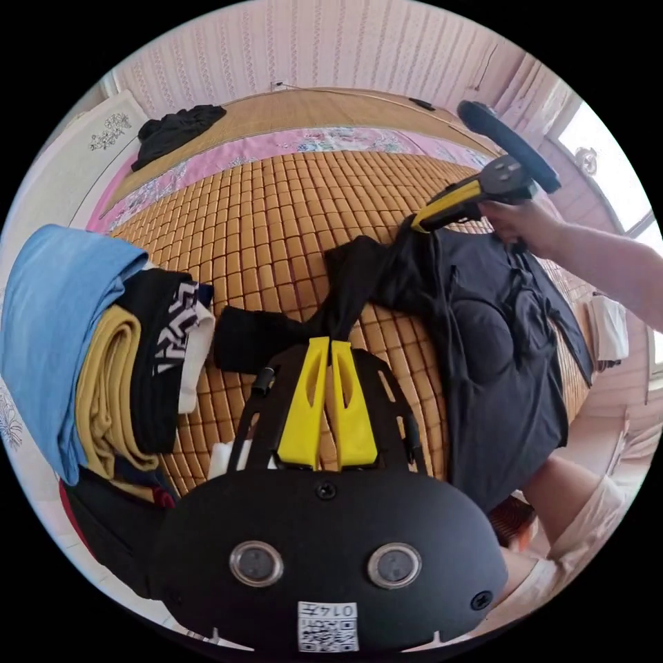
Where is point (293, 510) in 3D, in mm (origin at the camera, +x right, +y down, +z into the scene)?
(-11, 47, 40)

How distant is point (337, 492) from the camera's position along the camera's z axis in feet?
0.149

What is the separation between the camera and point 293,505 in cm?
4.2

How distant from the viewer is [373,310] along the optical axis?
25.9 cm

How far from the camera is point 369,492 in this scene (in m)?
0.045

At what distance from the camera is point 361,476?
4.9cm

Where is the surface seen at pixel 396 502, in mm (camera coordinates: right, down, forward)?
(17, 47, 42)

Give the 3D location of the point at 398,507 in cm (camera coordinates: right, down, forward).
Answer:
(1.8, 4.8, 4.0)

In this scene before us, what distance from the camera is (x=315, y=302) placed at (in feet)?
0.831

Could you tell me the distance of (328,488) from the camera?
4.8 centimetres

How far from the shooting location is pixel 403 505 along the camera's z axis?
41 millimetres

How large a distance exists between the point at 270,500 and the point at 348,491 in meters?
0.023

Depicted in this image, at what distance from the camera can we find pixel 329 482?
4.8 cm
